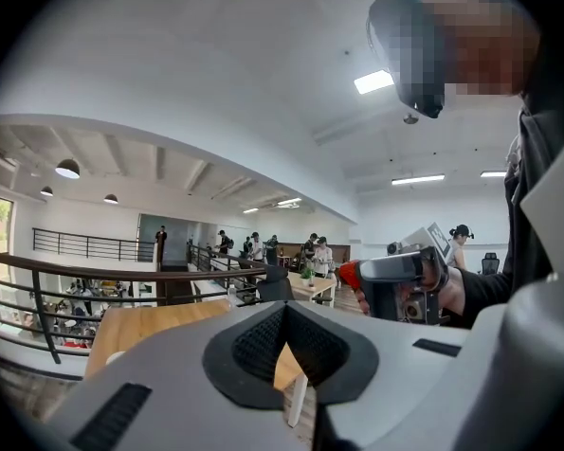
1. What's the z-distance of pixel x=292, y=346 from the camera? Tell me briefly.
0.09 meters or so.
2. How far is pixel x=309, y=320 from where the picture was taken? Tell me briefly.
Somewhere near 0.08 meters.
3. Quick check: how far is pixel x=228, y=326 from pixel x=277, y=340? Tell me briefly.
Looks like 0.04 meters.
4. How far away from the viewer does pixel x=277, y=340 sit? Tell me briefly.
It's 0.09 meters away.
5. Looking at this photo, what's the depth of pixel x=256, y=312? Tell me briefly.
Depth: 0.09 meters.
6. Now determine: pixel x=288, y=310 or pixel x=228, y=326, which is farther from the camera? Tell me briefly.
Pixel x=288, y=310 is further.
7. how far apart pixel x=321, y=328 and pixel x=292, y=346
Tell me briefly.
0.05 meters
